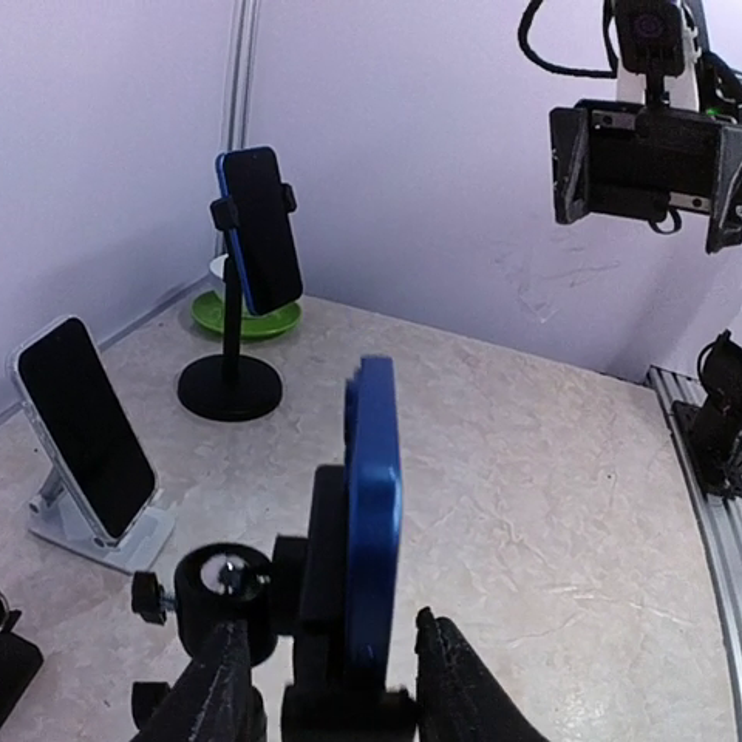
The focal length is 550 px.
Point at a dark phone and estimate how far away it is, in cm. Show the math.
Location: (265, 254)
Edge pixels: (242, 151), (275, 310)
Size in the image = sqrt((275 - 242)**2 + (310 - 151)**2) = 162 px
True size ~ 14.5 cm
Depth = focal length * true size / size in the image = 550 * 14.5 / 162 = 49.2 cm
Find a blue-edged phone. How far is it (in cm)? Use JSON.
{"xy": [371, 665], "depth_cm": 8.5}
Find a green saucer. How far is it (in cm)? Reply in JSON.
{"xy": [209, 308], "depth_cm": 72.4}
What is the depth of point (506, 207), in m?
0.752
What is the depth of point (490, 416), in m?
0.603
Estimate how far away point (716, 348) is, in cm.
53.3
